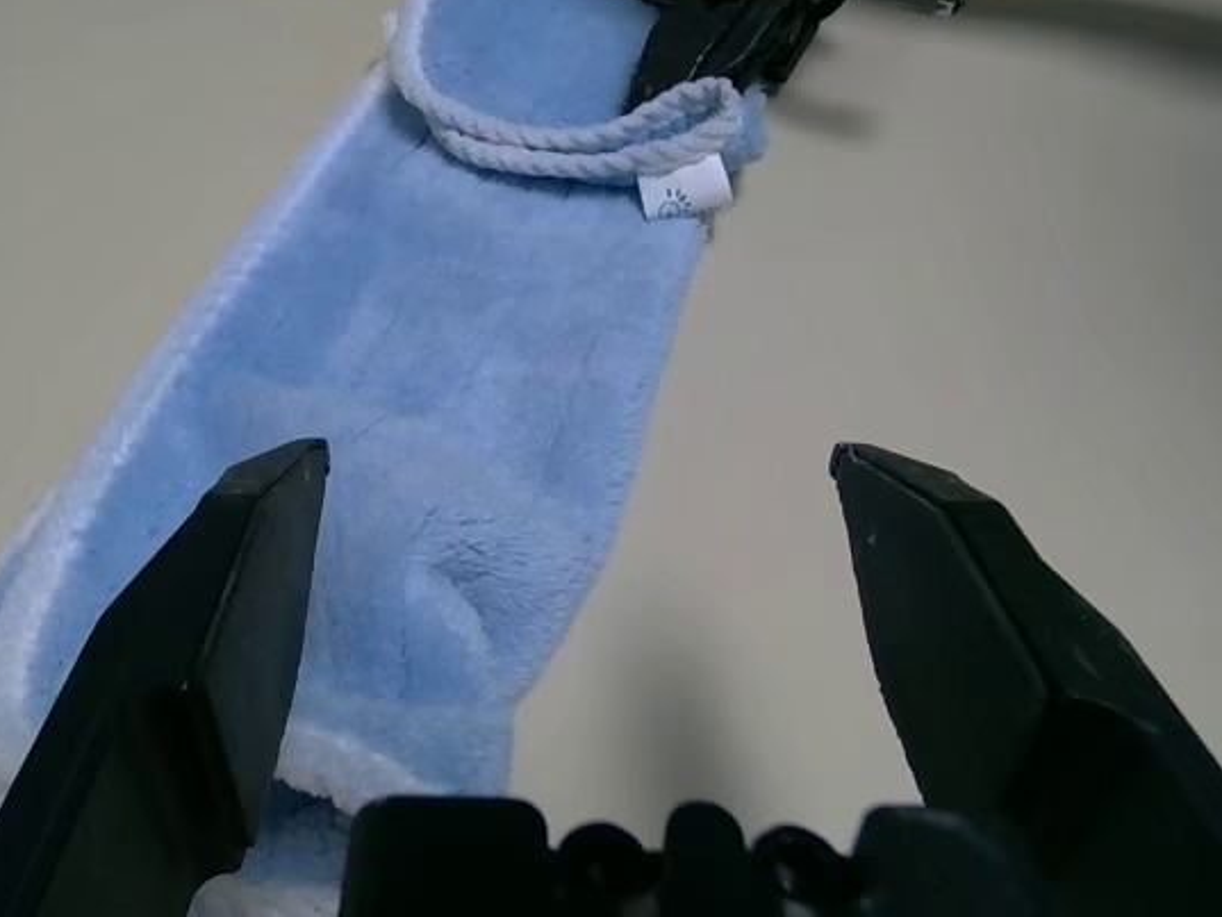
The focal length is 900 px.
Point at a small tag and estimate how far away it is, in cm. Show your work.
Position in the image: (688, 192)
Edges: (643, 207), (728, 181)
Size in pixels = √((728 - 643)² + (207 - 181)²) = 89 px
Actual size ≈ 2.2 cm
Distance = focal length × actual size / size in pixels = 900 × 2.2 / 89 = 22.2 cm
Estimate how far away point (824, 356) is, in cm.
21.1
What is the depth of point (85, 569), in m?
0.17
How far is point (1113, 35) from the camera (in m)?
0.28
